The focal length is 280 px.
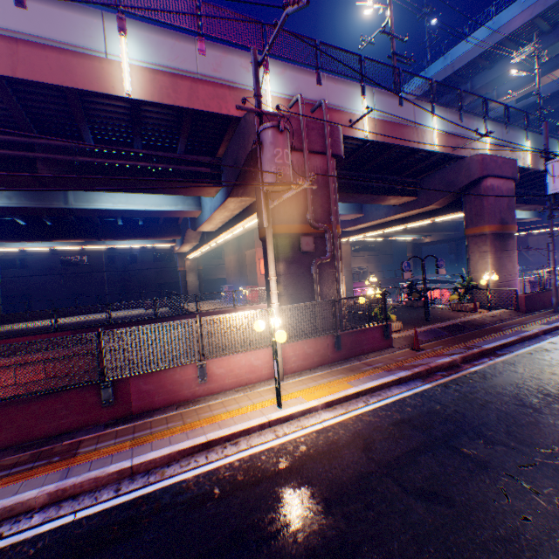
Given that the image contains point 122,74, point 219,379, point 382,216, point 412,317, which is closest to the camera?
point 219,379

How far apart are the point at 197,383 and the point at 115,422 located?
2030mm

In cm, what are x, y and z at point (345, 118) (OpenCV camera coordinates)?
(303, -741, 1286)

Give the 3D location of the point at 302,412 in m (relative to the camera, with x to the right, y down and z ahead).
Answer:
(0.56, 3.20, 6.71)

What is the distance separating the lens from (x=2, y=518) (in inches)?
171

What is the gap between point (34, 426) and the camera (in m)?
6.18

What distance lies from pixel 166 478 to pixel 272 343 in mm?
3293

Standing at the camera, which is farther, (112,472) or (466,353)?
(466,353)

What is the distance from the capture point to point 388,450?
17.3ft

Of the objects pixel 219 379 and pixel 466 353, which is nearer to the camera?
pixel 219 379

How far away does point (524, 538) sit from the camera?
3445mm

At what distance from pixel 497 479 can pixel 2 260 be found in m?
55.0

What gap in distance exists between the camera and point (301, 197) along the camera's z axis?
10.9m

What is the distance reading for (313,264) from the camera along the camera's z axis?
10.9 m

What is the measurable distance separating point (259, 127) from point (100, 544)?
30.9 feet

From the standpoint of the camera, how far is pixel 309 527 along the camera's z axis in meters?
3.83

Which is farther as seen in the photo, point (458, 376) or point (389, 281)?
point (389, 281)

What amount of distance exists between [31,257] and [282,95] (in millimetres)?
45769

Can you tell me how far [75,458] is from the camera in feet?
17.8

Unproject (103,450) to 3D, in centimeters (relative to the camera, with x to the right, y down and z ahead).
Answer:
(-356, 345, 565)

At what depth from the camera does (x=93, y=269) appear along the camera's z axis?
141 ft

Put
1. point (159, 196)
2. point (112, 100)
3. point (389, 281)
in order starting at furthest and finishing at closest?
point (389, 281), point (159, 196), point (112, 100)

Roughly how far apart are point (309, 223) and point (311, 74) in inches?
266
